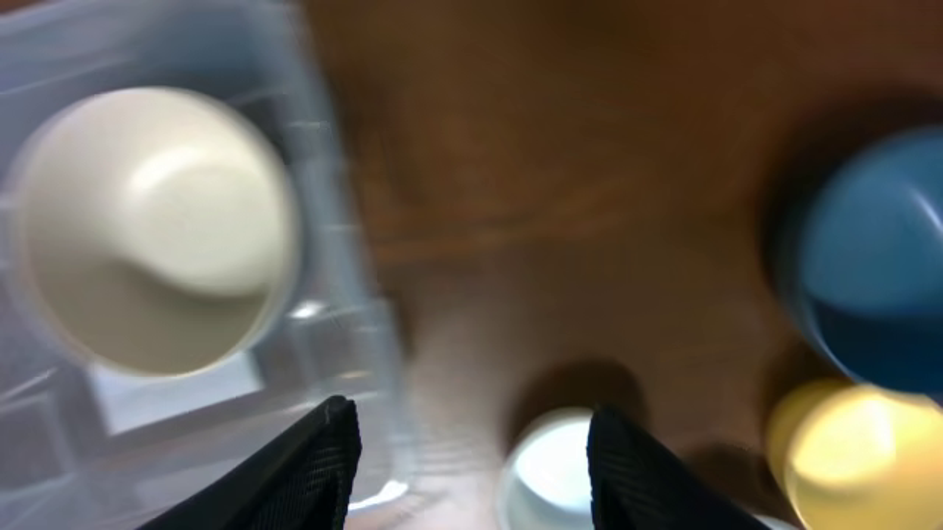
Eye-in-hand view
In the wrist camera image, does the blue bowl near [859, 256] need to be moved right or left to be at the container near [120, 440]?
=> left
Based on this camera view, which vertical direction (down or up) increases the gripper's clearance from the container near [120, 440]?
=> up
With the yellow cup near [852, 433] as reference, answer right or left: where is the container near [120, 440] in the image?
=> left
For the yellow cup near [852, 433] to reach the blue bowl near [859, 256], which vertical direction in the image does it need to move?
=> up
